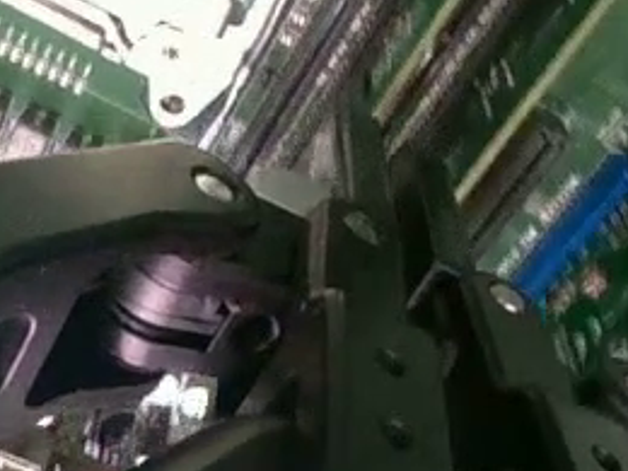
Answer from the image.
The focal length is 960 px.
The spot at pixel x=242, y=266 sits 12 cm from the camera.
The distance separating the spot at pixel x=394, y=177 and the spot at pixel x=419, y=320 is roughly 3 cm.
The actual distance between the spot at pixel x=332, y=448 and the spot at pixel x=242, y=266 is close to 4 cm.
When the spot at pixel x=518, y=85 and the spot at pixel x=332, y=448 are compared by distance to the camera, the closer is the spot at pixel x=332, y=448.
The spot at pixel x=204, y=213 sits 11 cm from the camera.
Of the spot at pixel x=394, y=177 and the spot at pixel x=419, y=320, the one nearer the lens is the spot at pixel x=419, y=320.
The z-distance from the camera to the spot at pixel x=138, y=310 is 11 cm.
